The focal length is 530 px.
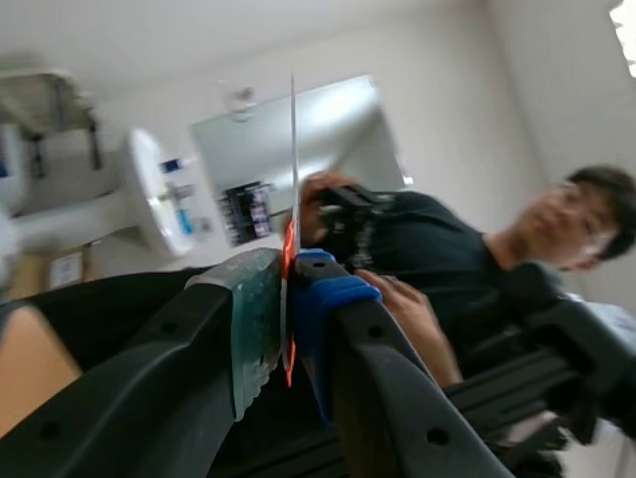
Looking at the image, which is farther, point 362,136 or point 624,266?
point 362,136

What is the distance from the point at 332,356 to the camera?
9.5cm

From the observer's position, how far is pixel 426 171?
2412 mm

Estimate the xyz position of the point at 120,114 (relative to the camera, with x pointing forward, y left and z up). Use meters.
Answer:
(2.346, 0.867, 0.545)

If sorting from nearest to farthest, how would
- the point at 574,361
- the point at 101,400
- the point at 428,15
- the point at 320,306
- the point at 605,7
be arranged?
1. the point at 101,400
2. the point at 320,306
3. the point at 574,361
4. the point at 605,7
5. the point at 428,15

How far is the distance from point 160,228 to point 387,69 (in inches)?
48.26

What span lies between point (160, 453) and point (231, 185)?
2.65 meters

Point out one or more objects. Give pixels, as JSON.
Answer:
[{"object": "person", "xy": [463, 273]}, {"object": "thin strip", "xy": [295, 164]}]

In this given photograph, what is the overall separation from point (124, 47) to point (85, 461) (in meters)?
2.13

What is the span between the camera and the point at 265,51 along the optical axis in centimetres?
231.0

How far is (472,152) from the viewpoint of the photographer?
2421 millimetres

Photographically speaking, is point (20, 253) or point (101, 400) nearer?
point (101, 400)

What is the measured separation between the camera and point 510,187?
2429mm

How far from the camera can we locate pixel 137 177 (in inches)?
79.31

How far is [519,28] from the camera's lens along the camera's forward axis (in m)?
2.23

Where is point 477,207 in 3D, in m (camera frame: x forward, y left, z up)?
(2.421, -0.739, 0.146)

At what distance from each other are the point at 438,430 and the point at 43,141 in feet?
8.51

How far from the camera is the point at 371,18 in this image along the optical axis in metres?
2.28
